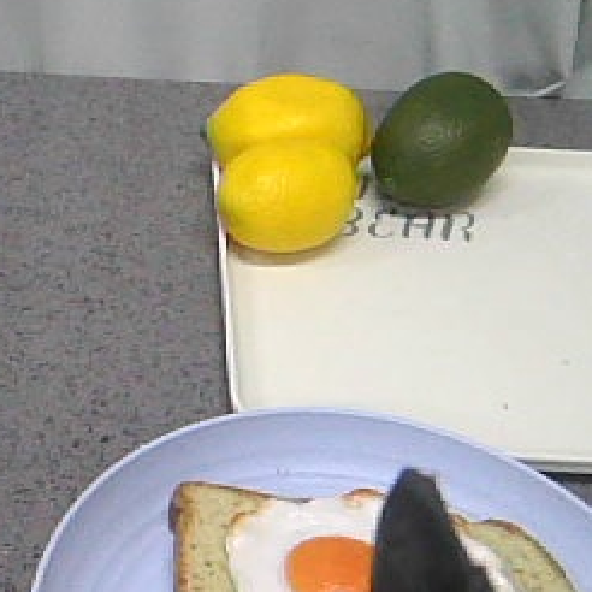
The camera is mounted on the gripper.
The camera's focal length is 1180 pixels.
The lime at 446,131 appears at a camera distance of 61.6 centimetres.
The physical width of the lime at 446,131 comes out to 6.2 centimetres.
